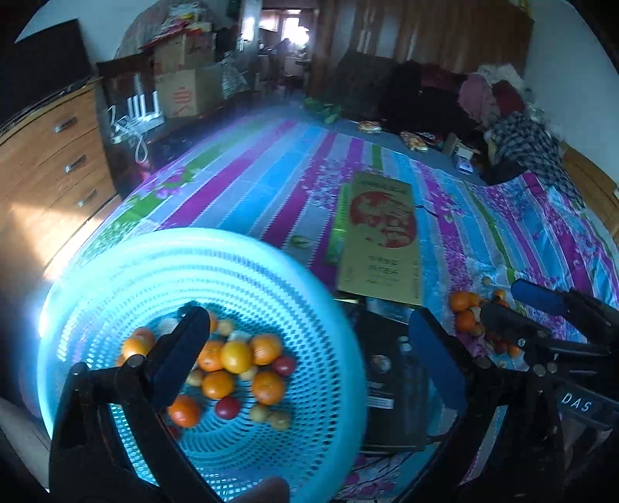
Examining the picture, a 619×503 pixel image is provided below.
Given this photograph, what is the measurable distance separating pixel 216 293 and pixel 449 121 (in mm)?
1661

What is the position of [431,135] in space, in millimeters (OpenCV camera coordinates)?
(887, -788, 1380)

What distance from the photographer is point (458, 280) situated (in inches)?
17.72

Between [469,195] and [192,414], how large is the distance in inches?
42.20

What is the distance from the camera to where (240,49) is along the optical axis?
146.0 centimetres

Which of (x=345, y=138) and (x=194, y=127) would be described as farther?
(x=194, y=127)

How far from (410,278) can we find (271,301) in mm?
186

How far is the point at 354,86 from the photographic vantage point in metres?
1.546

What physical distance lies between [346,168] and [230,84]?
145.1 centimetres

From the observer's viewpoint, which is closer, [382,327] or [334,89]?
[382,327]

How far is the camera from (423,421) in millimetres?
175

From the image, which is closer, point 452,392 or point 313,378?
point 452,392

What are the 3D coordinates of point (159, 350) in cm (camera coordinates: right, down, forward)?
(-5.5, 3.9, 7.2)

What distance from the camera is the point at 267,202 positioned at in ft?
1.708

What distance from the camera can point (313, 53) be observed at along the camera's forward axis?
4.988ft

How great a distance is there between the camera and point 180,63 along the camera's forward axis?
0.964 metres

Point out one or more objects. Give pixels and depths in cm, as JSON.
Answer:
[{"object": "gathered fruit", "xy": [236, 371], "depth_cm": 23.3}, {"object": "blue perforated basket", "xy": [115, 279], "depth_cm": 22.9}]

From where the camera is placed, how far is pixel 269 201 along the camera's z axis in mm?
526
